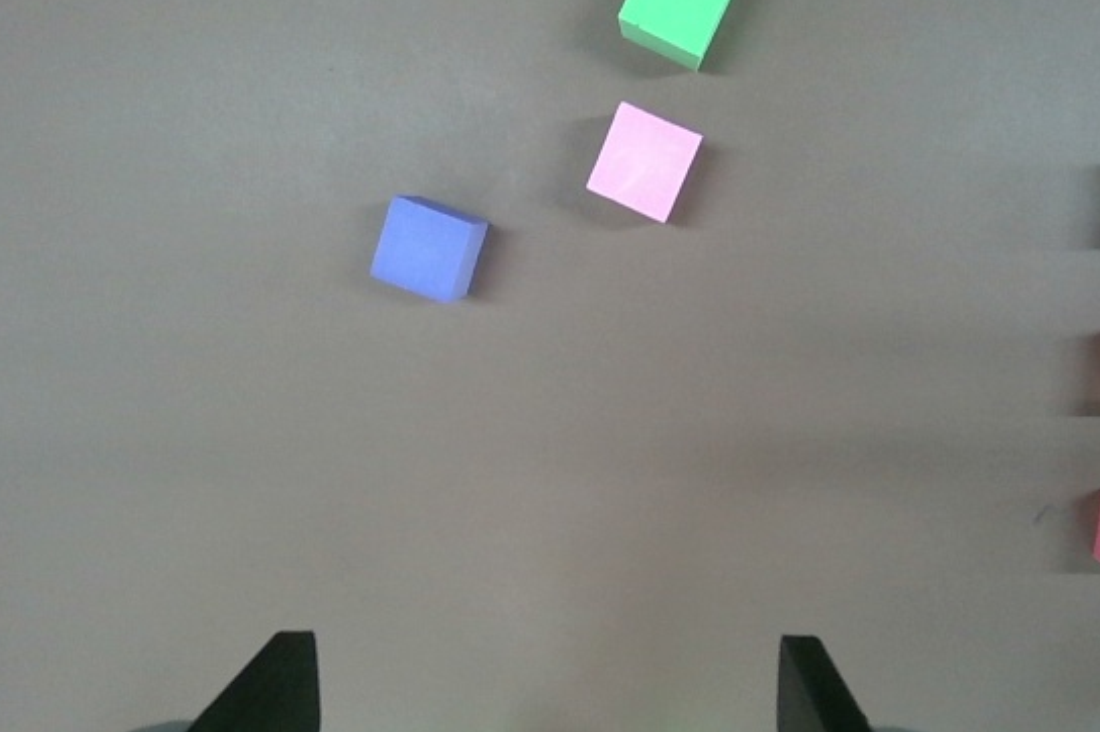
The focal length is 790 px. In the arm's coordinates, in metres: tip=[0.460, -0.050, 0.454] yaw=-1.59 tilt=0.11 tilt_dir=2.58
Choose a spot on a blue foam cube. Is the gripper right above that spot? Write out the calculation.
Blue foam cube: pixel (431, 243)
Where the gripper would land: (618, 355)
Error right in the image ≈ -0.128 m
Error up in the image ≈ 0.089 m
Image right, in the arm's axes = (cos(yaw), sin(yaw)) = (cos(-1.59), sin(-1.59)) = (-0.019, -1.000)
Image up, in the arm's axes = (-sin(yaw), cos(yaw)) = (1.000, -0.019)
Move = error right · image right + error up · image up = -0.128 · (-0.019, -1.000) + 0.089 · (1.000, -0.019) = (0.091, 0.126) m
Goal = tip + move = (0.460, -0.050) + (0.091, 0.126) = (0.551, 0.076) m
Distance to move = √(0.091² + 0.126²) = 0.155 m
Lined up (within 0.02 m)? 0.155 ≥ 0.02, so no
